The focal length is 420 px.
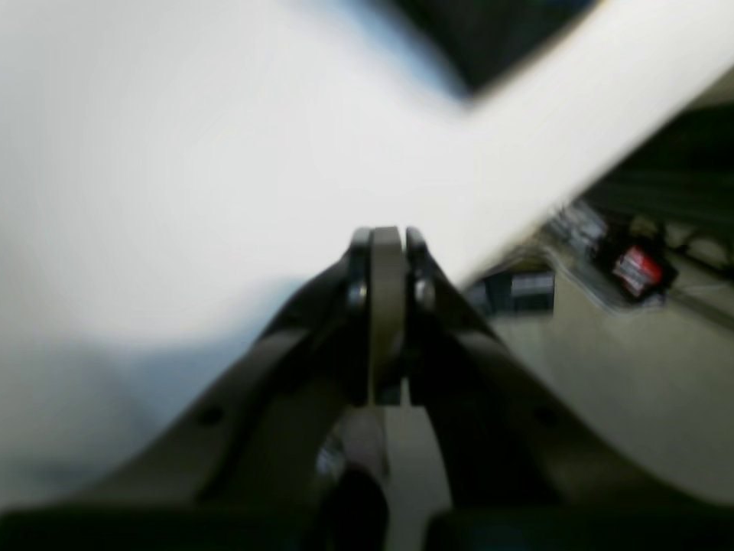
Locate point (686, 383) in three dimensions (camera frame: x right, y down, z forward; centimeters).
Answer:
(70.1, 23.5, 87.3)

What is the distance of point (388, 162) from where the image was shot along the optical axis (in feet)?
0.50

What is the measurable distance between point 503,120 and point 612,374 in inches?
37.17

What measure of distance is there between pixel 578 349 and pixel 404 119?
0.90 meters

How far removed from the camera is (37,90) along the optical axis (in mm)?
165

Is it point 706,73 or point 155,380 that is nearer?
point 706,73

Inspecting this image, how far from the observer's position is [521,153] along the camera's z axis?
14.8cm

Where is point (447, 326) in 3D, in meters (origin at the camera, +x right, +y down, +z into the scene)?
(0.016, 0.010, 0.083)

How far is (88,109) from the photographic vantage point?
0.533 feet

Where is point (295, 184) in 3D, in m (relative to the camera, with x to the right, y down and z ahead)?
(-0.027, -0.035, 0.159)

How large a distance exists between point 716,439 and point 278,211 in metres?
1.17

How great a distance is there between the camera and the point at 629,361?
88.5 cm

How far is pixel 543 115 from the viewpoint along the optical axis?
144 millimetres

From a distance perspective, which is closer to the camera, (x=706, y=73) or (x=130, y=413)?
(x=706, y=73)

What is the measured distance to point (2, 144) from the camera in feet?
0.57

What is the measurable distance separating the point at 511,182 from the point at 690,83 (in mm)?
68

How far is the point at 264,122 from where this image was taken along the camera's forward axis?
0.15 m

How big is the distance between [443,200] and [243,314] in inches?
3.70

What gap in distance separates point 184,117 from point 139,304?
81 mm

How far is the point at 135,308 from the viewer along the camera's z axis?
18.2 centimetres
